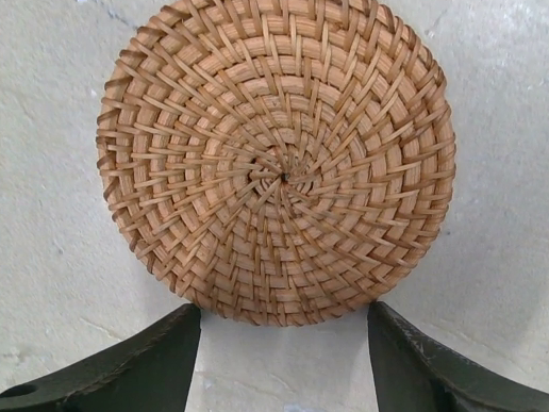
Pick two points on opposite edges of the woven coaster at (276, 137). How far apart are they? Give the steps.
Real size: about 10.7 cm
Edge pixels: (99, 154), (453, 154)
Size in pixels = 453 - 99 = 354 px
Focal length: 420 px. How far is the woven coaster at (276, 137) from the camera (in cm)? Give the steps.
Depth = focal length * real size / size in pixels = 420 * 10.7 / 354 = 12.7 cm
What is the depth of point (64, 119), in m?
0.122
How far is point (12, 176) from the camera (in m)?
0.130
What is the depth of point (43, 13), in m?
0.111
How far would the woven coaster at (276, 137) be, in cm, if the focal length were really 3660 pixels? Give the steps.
Depth = focal length * real size / size in pixels = 3660 * 10.7 / 354 = 110.6 cm
